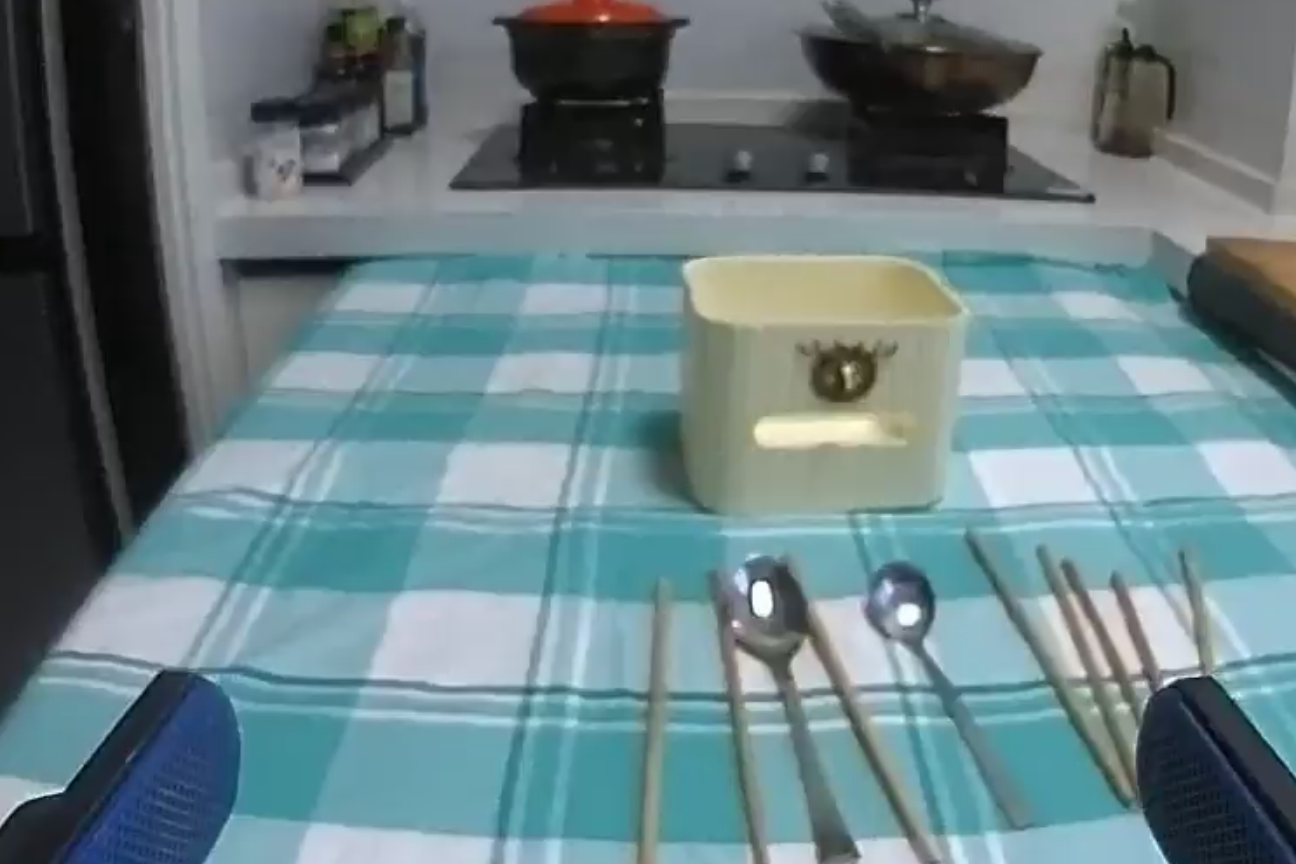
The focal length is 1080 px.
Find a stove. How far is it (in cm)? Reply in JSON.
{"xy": [655, 148], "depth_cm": 129.7}
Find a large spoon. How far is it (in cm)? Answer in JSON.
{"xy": [897, 605], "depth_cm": 52.9}
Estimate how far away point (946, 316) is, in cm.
64.8
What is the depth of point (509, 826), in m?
0.401
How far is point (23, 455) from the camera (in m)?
1.097
